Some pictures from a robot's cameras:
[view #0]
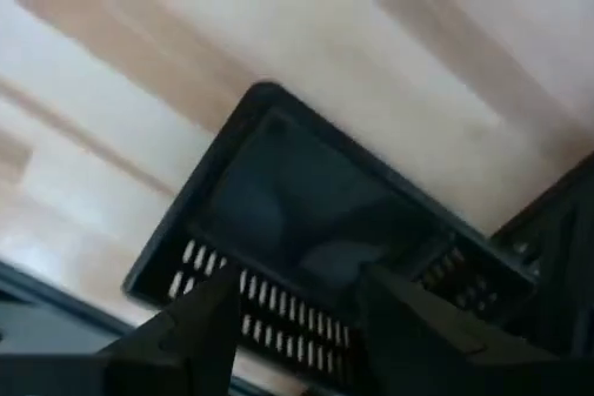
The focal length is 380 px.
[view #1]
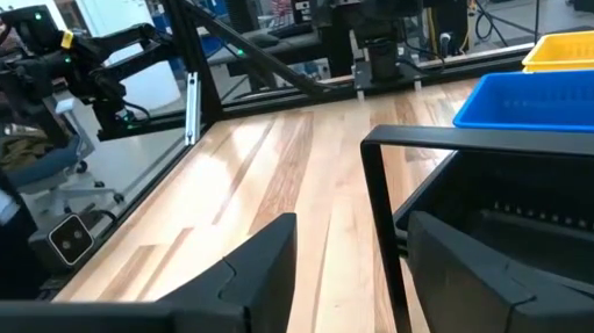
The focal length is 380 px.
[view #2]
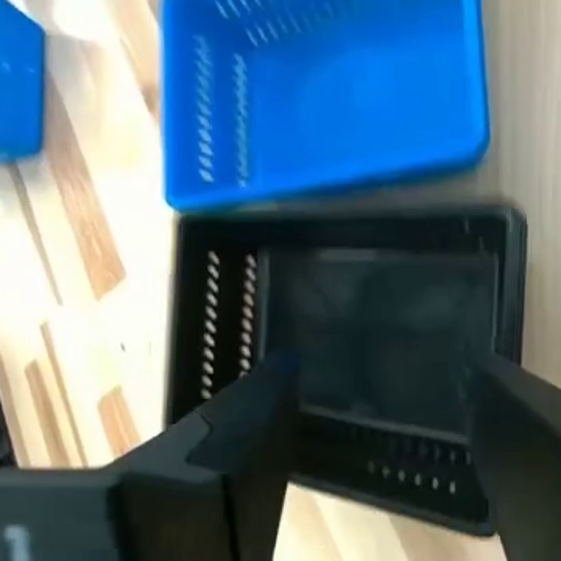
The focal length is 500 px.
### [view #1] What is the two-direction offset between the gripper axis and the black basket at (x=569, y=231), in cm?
14.2 to the right, then 6.1 down

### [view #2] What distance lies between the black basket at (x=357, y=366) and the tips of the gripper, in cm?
15.3

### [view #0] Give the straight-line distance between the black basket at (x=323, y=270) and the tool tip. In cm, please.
10.7

